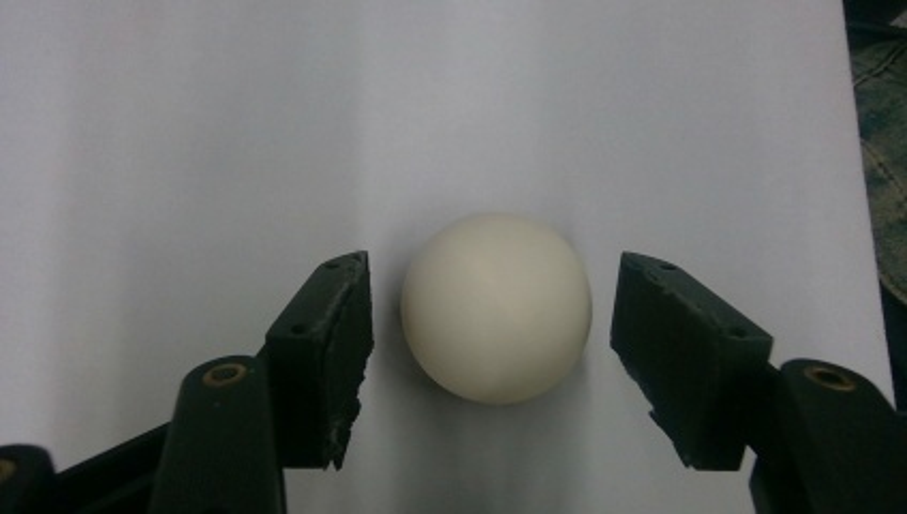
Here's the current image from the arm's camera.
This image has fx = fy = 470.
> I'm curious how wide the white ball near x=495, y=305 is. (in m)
About 0.036 m across.
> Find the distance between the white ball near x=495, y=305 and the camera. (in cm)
8.2 cm.
